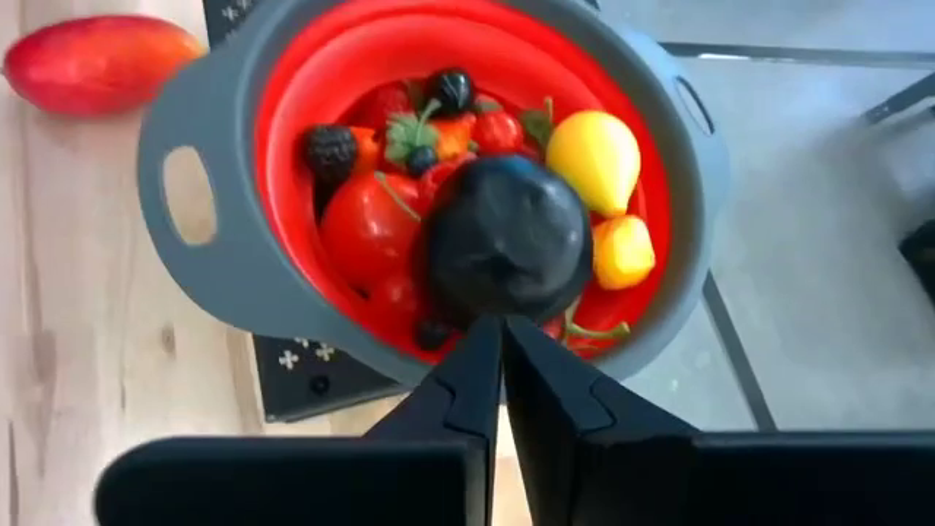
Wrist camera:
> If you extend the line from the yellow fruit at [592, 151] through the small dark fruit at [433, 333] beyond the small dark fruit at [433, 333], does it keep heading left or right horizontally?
left
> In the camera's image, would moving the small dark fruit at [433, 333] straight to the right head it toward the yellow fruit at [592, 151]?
yes
